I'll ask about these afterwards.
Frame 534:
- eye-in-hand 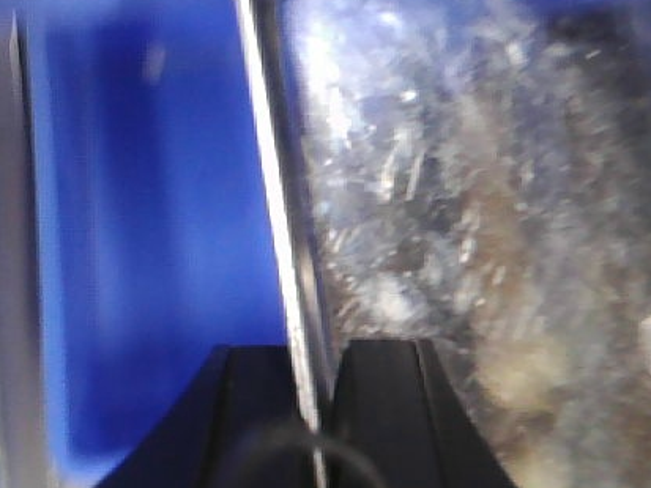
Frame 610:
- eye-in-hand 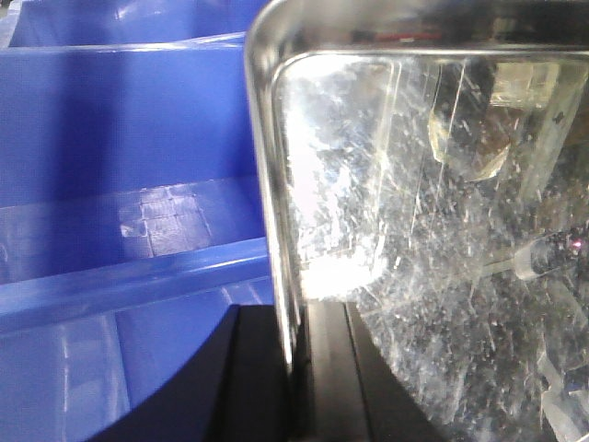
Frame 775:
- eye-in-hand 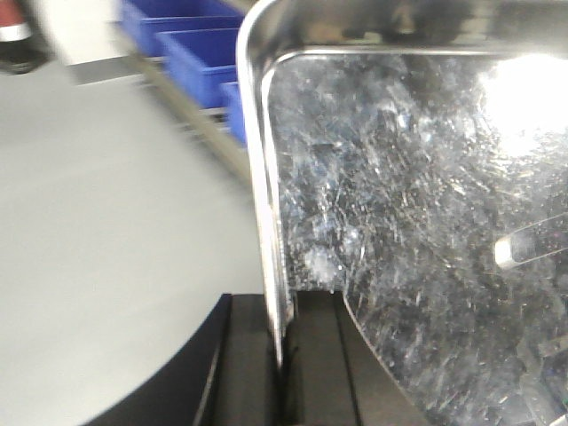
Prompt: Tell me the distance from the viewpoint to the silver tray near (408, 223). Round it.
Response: roughly 7 inches

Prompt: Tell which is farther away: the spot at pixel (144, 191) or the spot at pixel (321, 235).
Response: the spot at pixel (144, 191)

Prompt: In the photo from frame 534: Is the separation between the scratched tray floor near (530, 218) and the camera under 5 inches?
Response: no

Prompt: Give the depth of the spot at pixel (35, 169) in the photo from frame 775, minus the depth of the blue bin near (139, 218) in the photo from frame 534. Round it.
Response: 45 inches

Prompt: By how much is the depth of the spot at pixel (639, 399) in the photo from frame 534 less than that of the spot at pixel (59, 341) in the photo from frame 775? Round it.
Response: 39 inches

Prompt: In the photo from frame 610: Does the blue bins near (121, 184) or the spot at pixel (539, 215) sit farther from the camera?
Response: the blue bins near (121, 184)

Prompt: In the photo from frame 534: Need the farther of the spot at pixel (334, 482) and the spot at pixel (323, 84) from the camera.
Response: the spot at pixel (323, 84)

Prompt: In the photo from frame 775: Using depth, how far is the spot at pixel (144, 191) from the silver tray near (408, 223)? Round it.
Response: roughly 66 inches

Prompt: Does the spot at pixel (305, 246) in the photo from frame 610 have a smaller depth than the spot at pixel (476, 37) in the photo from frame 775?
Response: yes

